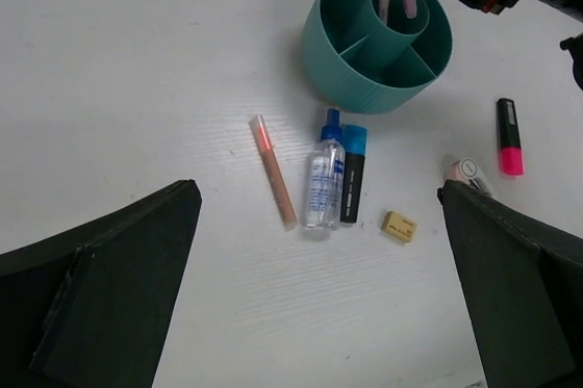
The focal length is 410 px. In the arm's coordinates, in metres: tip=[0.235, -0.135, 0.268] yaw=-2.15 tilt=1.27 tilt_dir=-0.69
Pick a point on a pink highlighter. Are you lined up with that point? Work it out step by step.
Pink highlighter: pixel (512, 166)
Spot straight below the gripper: (238, 254)
Offset right in the image ≈ 0.325 m
Offset up in the image ≈ 0.112 m
Image right, in the arm's axes = (cos(yaw), sin(yaw)) = (cos(-2.15), sin(-2.15)) = (-0.547, -0.837)
Image up, in the arm's axes = (-sin(yaw), cos(yaw)) = (0.837, -0.547)
Move = offset right * image right + offset up * image up = 0.325 * (-0.547, -0.837) + 0.112 * (0.837, -0.547) = (-0.084, -0.333) m
Target = tip + move = (0.235, -0.135) + (-0.084, -0.333) = (0.151, -0.468) m
Distance to move = sqrt((-0.084)^2 + (-0.333)^2) = 0.343 m
Lined up (within 0.02 m)? 0.343 >= 0.02, so no
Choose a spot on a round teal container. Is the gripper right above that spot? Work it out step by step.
Round teal container: pixel (369, 65)
Spot straight below the gripper: (238, 254)
Offset right in the image ≈ 0.110 m
Offset up in the image ≈ 0.186 m
Image right, in the arm's axes = (cos(yaw), sin(yaw)) = (cos(-2.15), sin(-2.15)) = (-0.547, -0.837)
Image up, in the arm's axes = (-sin(yaw), cos(yaw)) = (0.837, -0.547)
Move = offset right * image right + offset up * image up = 0.110 * (-0.547, -0.837) + 0.186 * (0.837, -0.547) = (0.096, -0.194) m
Target = tip + move = (0.235, -0.135) + (0.096, -0.194) = (0.331, -0.329) m
Distance to move = sqrt(0.096^2 + (-0.194)^2) = 0.216 m
Lined up (within 0.02 m)? 0.216 >= 0.02, so no
